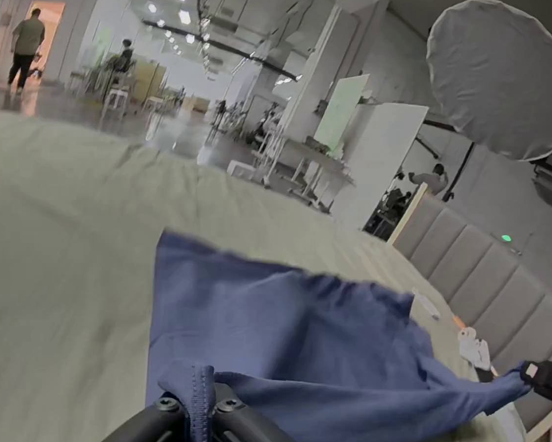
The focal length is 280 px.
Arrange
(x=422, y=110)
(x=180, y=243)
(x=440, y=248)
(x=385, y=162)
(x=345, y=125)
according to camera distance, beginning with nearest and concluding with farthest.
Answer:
(x=180, y=243), (x=440, y=248), (x=422, y=110), (x=385, y=162), (x=345, y=125)

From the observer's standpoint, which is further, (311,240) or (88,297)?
(311,240)

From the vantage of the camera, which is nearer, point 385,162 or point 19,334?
point 19,334

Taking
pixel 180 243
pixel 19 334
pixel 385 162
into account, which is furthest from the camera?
pixel 385 162

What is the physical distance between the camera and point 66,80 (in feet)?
15.626

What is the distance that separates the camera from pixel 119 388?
16.7 cm

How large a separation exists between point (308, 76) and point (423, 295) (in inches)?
231.15

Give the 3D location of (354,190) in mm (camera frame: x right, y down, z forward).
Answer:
(1017, -406, 3583)

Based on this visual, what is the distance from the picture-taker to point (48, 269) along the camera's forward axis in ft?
0.744

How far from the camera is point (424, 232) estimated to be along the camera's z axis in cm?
129.1

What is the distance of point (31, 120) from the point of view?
2.204ft

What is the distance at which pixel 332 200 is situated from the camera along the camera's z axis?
3.996 metres

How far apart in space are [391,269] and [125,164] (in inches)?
37.38

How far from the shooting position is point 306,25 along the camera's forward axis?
628.2cm

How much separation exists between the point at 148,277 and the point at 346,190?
3.658 meters

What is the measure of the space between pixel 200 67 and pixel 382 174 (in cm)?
588.0

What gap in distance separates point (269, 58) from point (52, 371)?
8148 mm

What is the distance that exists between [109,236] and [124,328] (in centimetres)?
16.8

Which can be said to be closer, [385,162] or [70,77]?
[385,162]

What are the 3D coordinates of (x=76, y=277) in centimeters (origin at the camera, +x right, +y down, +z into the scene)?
(-21.2, 5.6, 24.1)

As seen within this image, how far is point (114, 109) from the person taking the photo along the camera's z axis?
4.240 m

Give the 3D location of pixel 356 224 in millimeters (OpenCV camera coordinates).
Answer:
(950, 24, 3270)

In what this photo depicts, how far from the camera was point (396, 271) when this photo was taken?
1.030m
